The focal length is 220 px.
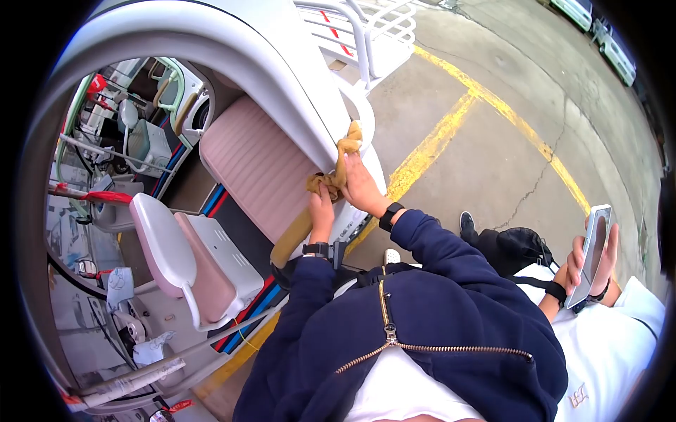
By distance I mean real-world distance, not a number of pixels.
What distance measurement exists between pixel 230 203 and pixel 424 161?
4.513ft

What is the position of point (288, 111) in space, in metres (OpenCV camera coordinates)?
(-0.070, -0.142, 0.233)

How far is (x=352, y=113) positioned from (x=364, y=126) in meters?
0.06

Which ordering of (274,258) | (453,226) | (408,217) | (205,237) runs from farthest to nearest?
(453,226) → (205,237) → (274,258) → (408,217)

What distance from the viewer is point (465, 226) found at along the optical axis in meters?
1.23

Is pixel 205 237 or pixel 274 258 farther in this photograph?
pixel 205 237

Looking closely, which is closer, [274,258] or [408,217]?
[408,217]

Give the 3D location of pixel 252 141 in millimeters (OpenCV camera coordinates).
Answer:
(-396, -363, 820)

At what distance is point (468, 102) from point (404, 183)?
0.92 m

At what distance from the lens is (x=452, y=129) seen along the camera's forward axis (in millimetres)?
1318

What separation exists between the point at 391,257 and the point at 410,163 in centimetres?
63.8

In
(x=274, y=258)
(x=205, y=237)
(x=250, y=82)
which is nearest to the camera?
(x=250, y=82)

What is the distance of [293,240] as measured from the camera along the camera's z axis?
589 millimetres

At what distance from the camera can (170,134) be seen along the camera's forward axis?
1506 mm

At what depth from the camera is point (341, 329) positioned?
0.23 m

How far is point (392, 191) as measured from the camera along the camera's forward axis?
1390 mm

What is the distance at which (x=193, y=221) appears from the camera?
3.823 feet

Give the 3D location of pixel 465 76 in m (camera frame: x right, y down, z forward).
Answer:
(1.039, -1.293, 1.321)

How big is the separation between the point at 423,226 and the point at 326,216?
22.2 centimetres

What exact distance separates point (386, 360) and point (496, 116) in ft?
6.16

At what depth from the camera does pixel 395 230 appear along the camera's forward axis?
439mm

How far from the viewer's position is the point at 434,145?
1.34m
